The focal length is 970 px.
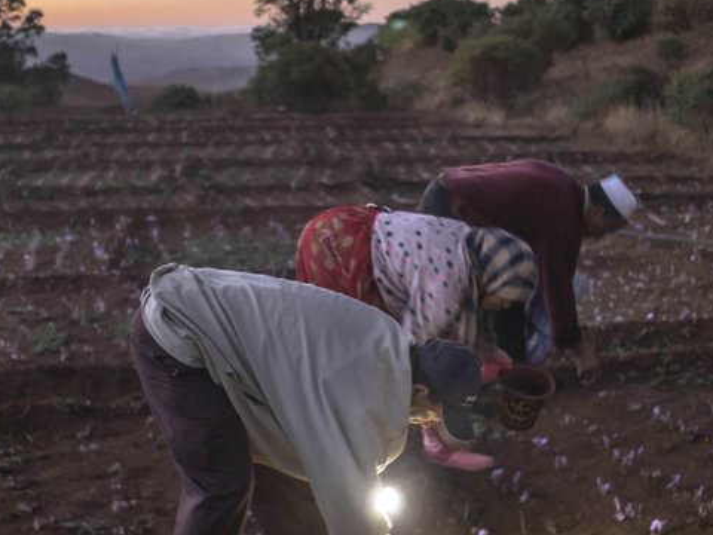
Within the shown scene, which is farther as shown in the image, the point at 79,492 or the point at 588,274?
the point at 588,274

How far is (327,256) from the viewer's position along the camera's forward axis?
4072mm

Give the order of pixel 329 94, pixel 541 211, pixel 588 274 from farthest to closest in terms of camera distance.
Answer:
pixel 329 94, pixel 588 274, pixel 541 211

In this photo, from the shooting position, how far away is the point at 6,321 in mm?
7694

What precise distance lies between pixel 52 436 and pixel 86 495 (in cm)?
83

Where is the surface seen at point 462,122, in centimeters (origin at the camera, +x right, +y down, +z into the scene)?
(261, -354, 2349)

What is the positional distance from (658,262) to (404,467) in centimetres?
498

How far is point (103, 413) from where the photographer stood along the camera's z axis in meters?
5.96

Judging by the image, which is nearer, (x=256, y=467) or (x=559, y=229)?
(x=256, y=467)

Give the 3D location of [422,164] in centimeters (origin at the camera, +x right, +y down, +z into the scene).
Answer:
(108, -167, 1555)

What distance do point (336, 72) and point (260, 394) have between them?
27.3m

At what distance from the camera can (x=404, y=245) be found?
388 centimetres

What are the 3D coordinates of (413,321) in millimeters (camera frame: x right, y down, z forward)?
(232, 216, 3886)

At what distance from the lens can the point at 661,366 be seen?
6.39m

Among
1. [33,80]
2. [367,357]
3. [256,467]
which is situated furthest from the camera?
[33,80]

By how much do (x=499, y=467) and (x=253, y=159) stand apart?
11700 millimetres

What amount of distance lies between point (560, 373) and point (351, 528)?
11.8ft

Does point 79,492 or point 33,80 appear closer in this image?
point 79,492

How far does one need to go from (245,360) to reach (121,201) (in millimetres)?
9943

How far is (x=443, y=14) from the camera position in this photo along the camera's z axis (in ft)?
166

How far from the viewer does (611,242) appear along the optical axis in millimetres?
10155

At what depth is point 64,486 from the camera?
5.07m

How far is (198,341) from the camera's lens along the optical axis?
10.2 ft
